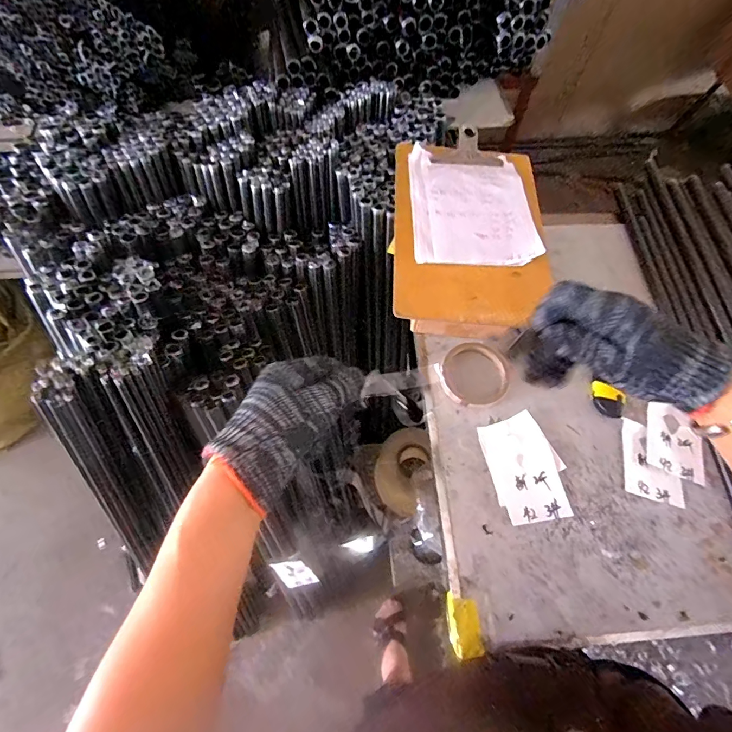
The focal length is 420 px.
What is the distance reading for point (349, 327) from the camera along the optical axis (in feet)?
2.687

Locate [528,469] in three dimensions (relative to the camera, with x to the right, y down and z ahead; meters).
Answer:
(0.201, 0.129, 0.516)

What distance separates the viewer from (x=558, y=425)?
54.3cm

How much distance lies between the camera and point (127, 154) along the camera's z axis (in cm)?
67.6

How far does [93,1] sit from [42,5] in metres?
0.075

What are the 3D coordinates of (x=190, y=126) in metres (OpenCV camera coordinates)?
(-0.299, -0.409, 0.710)

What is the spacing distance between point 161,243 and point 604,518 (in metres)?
0.752

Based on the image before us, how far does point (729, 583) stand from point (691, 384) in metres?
0.355

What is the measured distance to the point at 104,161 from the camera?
2.200ft

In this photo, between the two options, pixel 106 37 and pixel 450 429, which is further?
pixel 106 37

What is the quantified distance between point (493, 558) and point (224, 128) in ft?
2.511

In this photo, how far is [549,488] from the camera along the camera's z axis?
50.8 centimetres

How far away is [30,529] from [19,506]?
79 millimetres

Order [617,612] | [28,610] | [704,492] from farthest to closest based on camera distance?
[28,610] → [704,492] → [617,612]

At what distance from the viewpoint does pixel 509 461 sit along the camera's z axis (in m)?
0.518

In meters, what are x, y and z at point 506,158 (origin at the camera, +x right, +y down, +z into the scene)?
(0.201, -0.296, 0.595)

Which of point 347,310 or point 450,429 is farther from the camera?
point 347,310

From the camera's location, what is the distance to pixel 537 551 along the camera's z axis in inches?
18.90

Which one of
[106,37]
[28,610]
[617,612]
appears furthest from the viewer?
[28,610]

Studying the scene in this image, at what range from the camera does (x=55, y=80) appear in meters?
0.695

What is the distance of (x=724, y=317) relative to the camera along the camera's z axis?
60.3 centimetres

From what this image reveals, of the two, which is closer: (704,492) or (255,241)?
(704,492)

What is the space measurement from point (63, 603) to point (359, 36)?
5.249 feet
